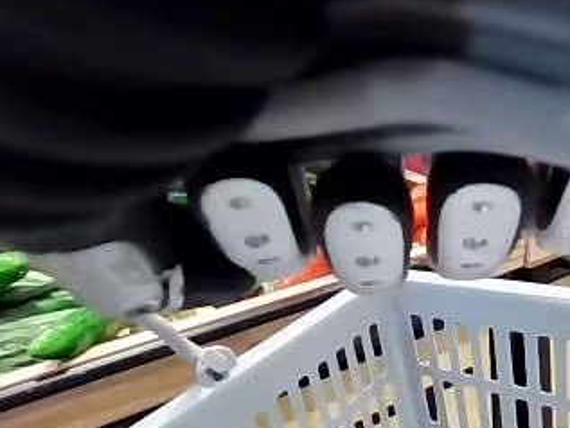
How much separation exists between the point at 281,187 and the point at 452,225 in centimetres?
2.7

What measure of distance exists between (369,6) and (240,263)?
4.8 centimetres

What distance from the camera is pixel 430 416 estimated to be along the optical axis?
30.3 centimetres

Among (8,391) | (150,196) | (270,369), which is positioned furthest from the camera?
(8,391)

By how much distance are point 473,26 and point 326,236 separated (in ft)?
0.129

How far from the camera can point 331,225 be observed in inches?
3.40

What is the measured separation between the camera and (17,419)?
1.354 ft

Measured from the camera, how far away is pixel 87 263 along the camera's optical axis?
88 mm

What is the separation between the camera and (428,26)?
0.064 m

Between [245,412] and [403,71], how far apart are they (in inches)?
7.77

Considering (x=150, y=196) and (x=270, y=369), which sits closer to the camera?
(x=150, y=196)

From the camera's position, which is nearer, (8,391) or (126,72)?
(126,72)

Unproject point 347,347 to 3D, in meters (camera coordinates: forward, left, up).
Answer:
(0.273, -0.032, -0.069)

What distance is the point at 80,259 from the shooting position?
0.286 ft

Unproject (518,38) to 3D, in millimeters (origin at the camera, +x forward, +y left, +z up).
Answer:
(60, -26, 19)

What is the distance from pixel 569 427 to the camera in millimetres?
245

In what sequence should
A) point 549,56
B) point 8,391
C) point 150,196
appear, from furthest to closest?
point 8,391 → point 150,196 → point 549,56

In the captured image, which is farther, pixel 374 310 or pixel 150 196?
pixel 374 310

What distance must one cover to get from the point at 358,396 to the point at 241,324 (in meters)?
0.196

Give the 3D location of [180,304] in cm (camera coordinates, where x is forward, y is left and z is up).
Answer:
(9.9, 1.8, -1.6)

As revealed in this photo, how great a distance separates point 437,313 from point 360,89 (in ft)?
0.750

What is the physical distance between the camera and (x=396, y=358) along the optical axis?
301 millimetres

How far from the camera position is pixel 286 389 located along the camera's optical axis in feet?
0.813
